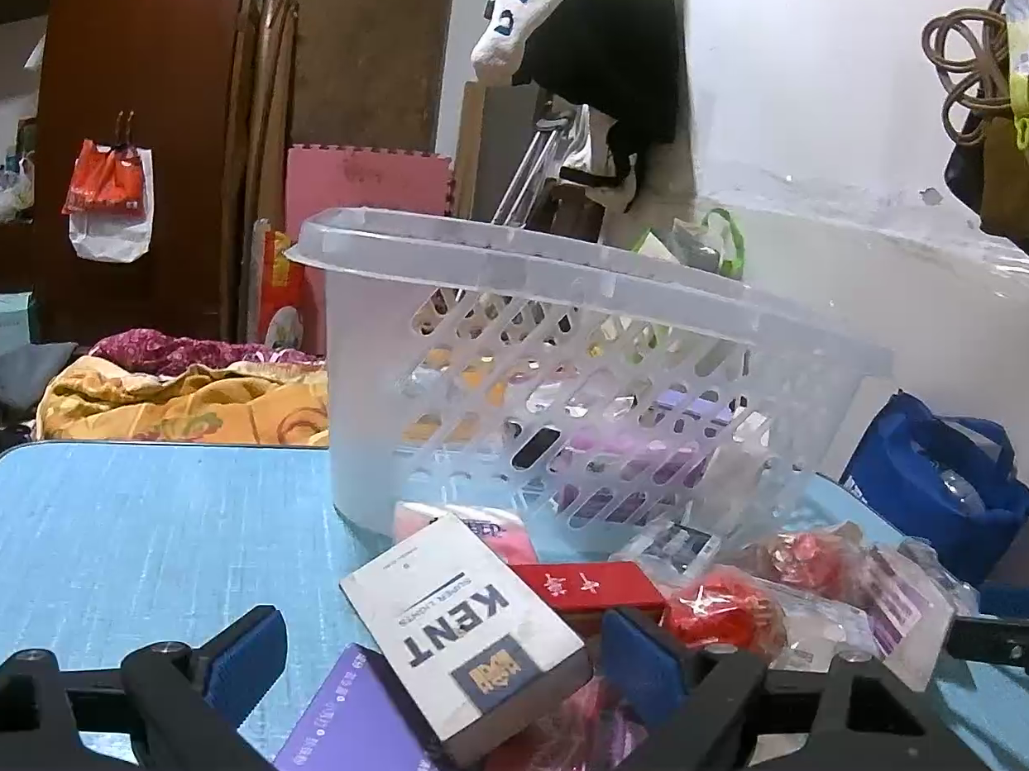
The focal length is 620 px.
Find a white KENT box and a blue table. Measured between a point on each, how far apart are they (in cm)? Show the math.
White KENT box: pixel (467, 645), depth ~ 13.2 cm
Blue table: pixel (136, 534), depth ~ 23.8 cm
Offset across the image ~ 13.5 cm
Depth offset = 23.8 - 13.2 = 10.6 cm
Straight-line distance = sqrt(offset across the image**2 + depth offset**2) = sqrt(13.5**2 + 10.6**2) = 17.2 cm
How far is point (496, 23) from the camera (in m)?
0.961
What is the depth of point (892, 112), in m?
0.615
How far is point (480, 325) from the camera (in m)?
0.219
